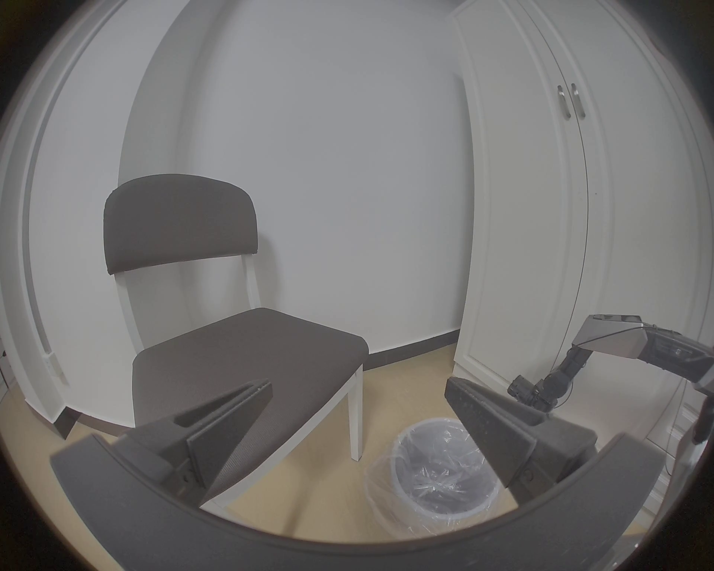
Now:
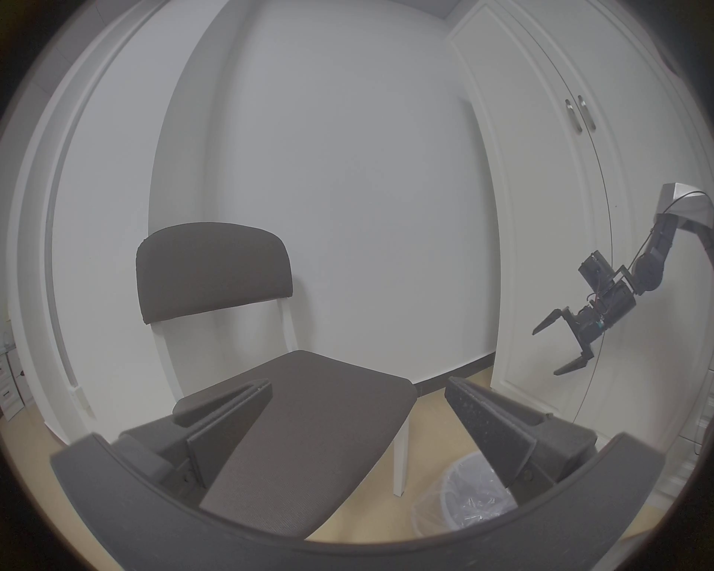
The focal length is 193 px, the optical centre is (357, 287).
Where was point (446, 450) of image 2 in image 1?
[404, 418]
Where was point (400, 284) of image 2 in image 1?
[370, 251]
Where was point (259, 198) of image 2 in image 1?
[232, 154]
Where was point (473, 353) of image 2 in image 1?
[437, 328]
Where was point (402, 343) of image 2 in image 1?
[368, 310]
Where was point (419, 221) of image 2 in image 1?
[395, 189]
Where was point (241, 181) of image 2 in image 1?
[216, 136]
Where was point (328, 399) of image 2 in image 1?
[279, 350]
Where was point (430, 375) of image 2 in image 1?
[394, 345]
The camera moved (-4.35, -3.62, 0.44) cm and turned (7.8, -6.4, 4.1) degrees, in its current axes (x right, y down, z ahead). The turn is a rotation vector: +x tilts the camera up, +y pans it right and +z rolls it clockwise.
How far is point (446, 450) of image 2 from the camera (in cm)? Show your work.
Match in image 1: (404, 418)
Lens distortion: too large to triangulate
Depth ≈ 52.3 cm
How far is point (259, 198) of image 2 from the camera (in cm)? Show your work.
Match in image 1: (232, 154)
Lens distortion: too large to triangulate
Depth ≈ 58.8 cm
